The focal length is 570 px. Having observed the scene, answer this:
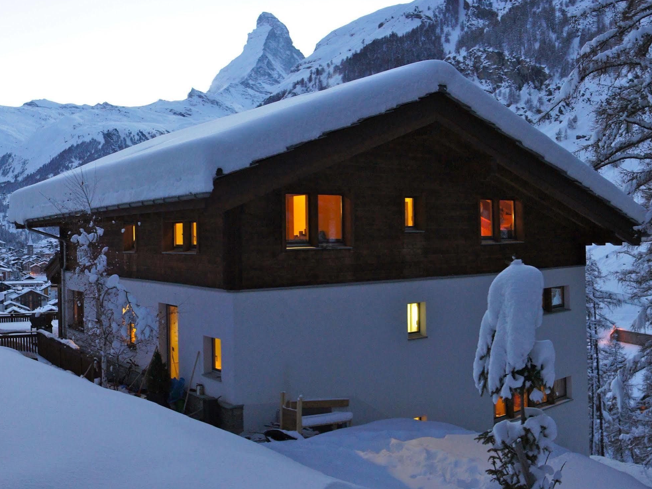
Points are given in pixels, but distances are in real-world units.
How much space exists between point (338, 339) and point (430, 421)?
8.13ft

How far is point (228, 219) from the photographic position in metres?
10.4

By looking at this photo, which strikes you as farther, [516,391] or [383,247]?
[383,247]

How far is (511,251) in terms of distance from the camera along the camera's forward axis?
1465 centimetres

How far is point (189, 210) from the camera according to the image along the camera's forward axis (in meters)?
11.6

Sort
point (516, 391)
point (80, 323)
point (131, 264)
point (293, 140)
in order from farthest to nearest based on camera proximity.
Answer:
point (80, 323) > point (131, 264) > point (293, 140) > point (516, 391)

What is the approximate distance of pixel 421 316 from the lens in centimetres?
1289

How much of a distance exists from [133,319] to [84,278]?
5716 millimetres

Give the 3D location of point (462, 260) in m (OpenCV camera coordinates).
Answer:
(3.26, 0.39, 13.65)

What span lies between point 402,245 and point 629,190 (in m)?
5.16

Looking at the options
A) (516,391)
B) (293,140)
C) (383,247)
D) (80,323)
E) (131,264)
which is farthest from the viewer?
(80,323)

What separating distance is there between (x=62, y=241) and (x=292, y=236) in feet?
33.4

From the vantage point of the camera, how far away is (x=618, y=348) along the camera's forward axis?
30.5 metres

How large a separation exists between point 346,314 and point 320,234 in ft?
5.66

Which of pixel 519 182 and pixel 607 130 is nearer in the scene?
pixel 607 130

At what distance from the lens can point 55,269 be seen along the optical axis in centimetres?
2006

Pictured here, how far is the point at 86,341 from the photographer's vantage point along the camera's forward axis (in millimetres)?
14107

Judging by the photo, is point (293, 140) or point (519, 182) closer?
point (293, 140)

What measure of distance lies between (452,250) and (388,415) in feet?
13.4

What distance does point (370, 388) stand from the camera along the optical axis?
38.9 ft

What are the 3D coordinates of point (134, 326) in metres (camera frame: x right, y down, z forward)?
(-4.19, 1.79, 12.47)

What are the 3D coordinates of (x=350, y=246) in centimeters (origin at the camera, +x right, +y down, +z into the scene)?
(50, 4, 1181)

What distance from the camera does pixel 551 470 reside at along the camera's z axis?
20.8 ft
